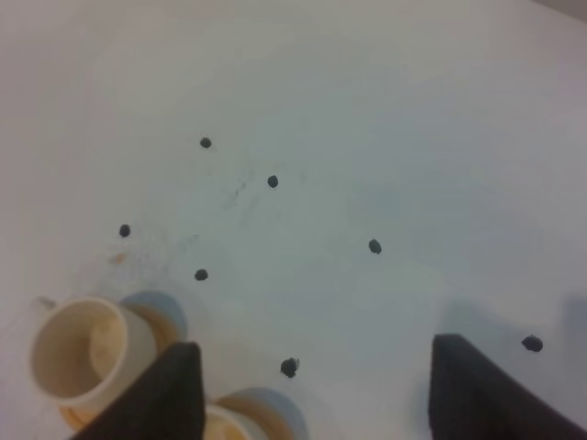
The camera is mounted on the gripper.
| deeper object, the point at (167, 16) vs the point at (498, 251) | The point at (167, 16) |
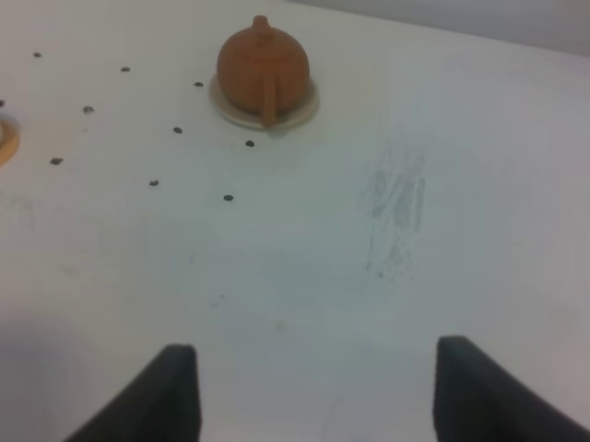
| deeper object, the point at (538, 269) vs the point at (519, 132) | The point at (519, 132) |
